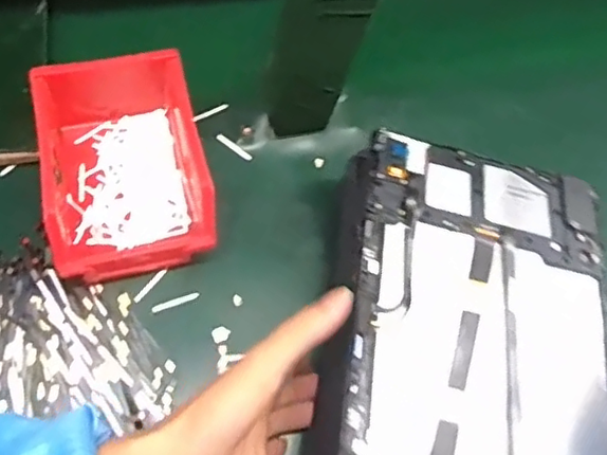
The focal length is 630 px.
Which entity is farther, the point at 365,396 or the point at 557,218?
the point at 557,218

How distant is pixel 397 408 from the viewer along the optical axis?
35.6 cm

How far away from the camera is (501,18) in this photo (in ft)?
2.07

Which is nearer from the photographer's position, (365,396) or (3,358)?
(365,396)

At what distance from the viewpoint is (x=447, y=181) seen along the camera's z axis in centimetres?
41.7

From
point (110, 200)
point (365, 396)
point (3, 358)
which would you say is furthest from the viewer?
point (110, 200)

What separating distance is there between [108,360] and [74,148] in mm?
160

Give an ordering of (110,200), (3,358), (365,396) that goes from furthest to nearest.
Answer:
(110,200) → (3,358) → (365,396)

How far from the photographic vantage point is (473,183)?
0.42m

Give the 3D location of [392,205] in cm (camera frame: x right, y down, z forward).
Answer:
(5.2, -1.7, 40.1)

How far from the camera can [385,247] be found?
0.39m

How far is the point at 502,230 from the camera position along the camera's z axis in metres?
0.41

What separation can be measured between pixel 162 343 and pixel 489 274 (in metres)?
0.21

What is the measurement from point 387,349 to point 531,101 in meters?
0.32

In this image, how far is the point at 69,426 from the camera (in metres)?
0.29

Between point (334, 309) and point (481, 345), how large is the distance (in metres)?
0.11

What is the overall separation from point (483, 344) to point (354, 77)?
24.7 cm

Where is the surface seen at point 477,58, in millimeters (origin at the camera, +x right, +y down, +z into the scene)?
(159, -161, 596)

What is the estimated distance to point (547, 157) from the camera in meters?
0.55

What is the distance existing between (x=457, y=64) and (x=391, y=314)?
0.30m

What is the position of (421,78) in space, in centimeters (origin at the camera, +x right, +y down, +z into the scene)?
(10.2, -13.6, 56.4)

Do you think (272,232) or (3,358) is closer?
(3,358)

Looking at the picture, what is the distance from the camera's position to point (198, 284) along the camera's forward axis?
1.487 feet
